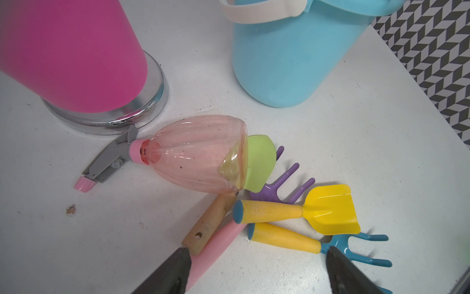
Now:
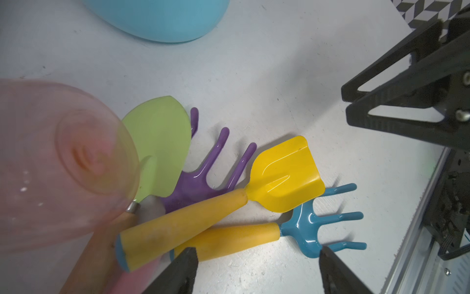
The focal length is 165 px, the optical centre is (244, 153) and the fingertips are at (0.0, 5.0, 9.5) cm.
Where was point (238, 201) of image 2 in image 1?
[297, 212]
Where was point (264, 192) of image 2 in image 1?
[312, 216]
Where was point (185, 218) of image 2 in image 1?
[270, 207]
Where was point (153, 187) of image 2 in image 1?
[248, 184]
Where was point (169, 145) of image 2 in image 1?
[261, 163]
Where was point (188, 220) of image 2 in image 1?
[271, 209]
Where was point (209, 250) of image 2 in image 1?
[269, 237]
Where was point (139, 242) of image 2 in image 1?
[249, 207]
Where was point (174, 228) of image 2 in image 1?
[264, 209]
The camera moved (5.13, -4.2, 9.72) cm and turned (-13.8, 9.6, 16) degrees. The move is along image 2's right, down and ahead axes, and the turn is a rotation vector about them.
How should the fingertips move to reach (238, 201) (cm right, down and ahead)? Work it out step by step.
Same point in image 1: (297, 212)
Lens distortion: small
Corrected for the turn = (297, 212) rotated by (13.8, -9.6, -16) degrees = (274, 157)
Shift in y = 157 - 201 = -44 px
Pixels from centre = 157 - 153 = 4 px
Depth = (focal length * move down - pixels from centre * move ahead) / shift = (165 * (-4.2) - 4 * 9.72) / (-44) = (-693 - 38.88) / (-44) = -731.88 / (-44) = 16.6 cm
Right of the camera ≈ -0.6 cm
Down from the camera ≈ 4.5 cm
From the fingertips = (right, down, depth) - fingertips = (-0.6, 4.5, 16.6) - (0.0, 5.0, 9.5) = (-0.6, -0.5, 7.1) cm
Between the fingers? no
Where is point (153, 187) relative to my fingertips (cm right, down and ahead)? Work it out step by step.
Same point in image 1: (248, 184)
Lens distortion: small
Corrected for the turn = (248, 184) rotated by (13.8, -9.6, -16) degrees = (223, 146)
Shift in x = 223 - 153 = 70 px
Pixels from centre = 223 - 244 = -21 px
Depth = (focal length * move right - pixels from centre * move ahead) / shift = (165 * 5.13 - (-21) * 9.72) / 70 = (846.45 - (-204.12)) / 70 = 1050.57 / 70 = 15.0 cm
Right of the camera ≈ -8.3 cm
Down from the camera ≈ 2.9 cm
From the fingertips = (right, down, depth) - fingertips = (-8.3, 2.9, 15.0) - (0.0, 5.0, 9.5) = (-8.3, -2.1, 5.5) cm
Between the fingers? no
